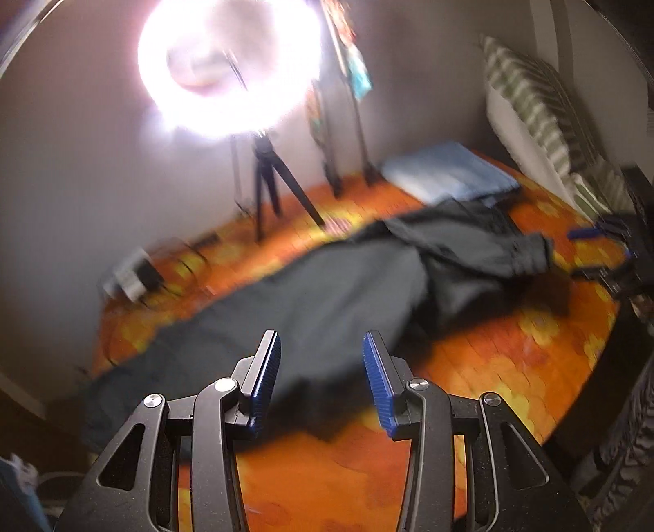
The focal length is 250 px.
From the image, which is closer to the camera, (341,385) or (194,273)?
(341,385)

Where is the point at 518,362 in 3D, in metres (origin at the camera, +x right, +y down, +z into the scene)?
(0.229, 0.107, 0.215)

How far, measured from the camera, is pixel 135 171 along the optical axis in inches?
16.26

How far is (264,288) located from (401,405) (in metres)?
0.314

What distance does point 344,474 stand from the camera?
0.627 ft

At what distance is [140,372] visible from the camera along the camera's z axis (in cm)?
29.1

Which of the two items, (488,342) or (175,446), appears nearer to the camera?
(175,446)

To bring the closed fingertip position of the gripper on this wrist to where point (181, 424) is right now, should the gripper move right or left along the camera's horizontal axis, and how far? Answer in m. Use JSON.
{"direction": "left", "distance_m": 0.044}

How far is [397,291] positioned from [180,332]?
314 millimetres

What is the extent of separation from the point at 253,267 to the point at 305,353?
0.225m

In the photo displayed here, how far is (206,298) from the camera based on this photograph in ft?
1.321

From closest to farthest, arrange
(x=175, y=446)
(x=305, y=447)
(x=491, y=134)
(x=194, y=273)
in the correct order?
(x=175, y=446)
(x=305, y=447)
(x=194, y=273)
(x=491, y=134)

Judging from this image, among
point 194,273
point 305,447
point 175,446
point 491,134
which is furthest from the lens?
point 491,134

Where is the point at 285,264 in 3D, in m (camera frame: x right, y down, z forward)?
(-0.056, -0.009, 0.383)

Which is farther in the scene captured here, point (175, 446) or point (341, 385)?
point (341, 385)

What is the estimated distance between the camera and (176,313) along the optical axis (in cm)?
39.5

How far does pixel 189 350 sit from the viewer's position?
30.5cm

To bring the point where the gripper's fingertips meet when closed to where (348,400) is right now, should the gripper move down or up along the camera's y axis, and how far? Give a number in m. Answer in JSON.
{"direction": "down", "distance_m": 0.101}

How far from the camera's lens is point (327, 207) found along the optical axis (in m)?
0.534

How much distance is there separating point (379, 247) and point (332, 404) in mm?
223

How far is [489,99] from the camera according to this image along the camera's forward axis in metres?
0.506

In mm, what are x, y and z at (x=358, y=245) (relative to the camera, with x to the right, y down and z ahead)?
(54, -38, 373)

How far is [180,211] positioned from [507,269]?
0.655m

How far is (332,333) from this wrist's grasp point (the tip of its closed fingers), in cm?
14.1

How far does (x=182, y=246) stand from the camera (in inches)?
22.12

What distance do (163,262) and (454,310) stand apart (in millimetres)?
606

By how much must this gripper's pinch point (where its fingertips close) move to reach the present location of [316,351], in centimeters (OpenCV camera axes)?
(-0.6, 5.0, 12.6)
